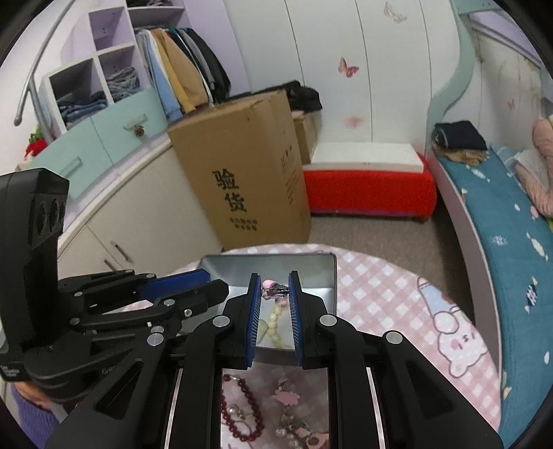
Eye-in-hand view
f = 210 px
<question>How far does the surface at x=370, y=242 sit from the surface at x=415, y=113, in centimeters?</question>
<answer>87.6 centimeters</answer>
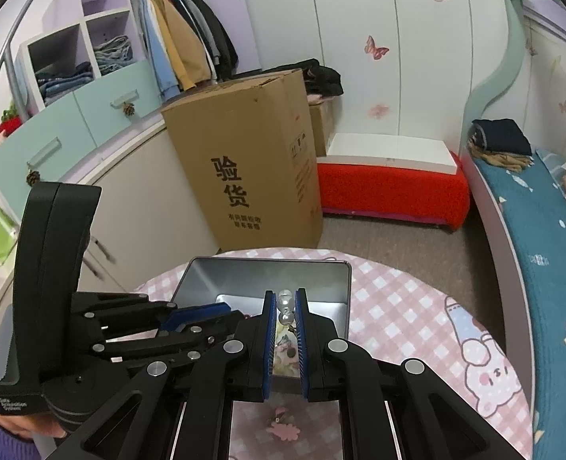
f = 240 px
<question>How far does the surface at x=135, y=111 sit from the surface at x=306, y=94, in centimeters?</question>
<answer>67.3 centimeters</answer>
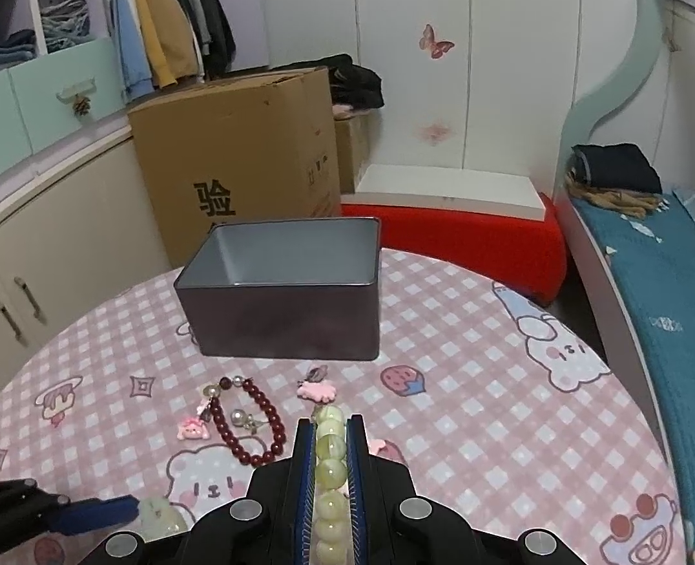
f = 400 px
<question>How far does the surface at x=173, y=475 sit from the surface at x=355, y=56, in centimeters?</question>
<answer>149.3 centimeters</answer>
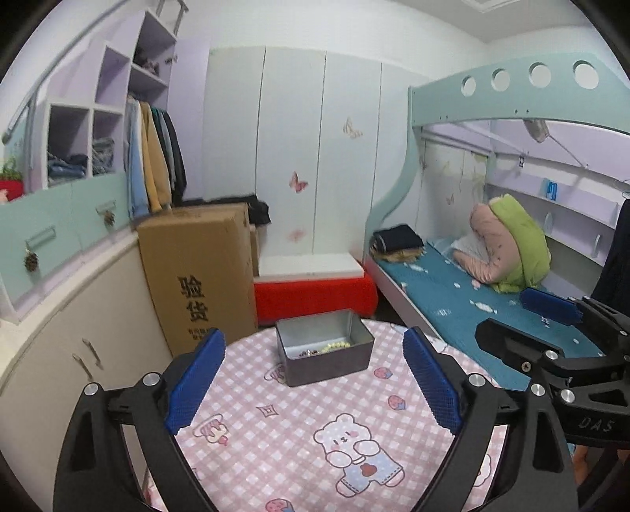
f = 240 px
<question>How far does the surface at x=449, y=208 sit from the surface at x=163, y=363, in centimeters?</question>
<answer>224.9 centimeters</answer>
